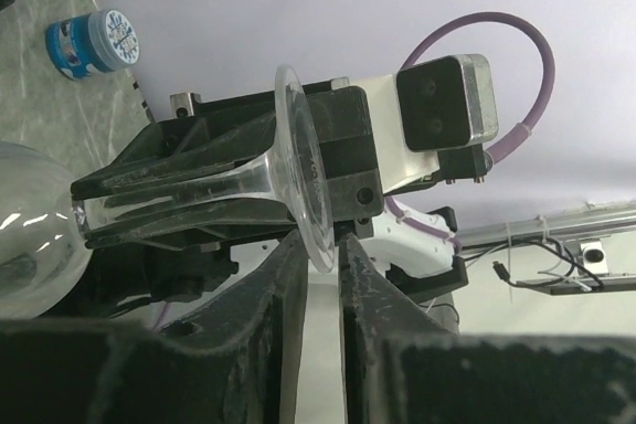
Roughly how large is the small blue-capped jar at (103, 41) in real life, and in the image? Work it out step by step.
Physical size ≈ 8.9 cm
Edge pixels: (49, 55), (135, 34)
Size in pixels = √((135 - 49)² + (55 - 34)²) = 89 px
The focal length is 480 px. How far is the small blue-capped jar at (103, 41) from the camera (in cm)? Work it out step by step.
Distance = focal length · physical size / size in pixels = 480 · 8.9 / 89 = 48.0 cm
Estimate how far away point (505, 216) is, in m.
0.794
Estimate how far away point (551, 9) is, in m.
0.619
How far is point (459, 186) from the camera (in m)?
0.765
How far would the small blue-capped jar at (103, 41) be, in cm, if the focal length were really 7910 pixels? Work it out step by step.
Distance = focal length · physical size / size in pixels = 7910 · 8.9 / 89 = 791.0 cm
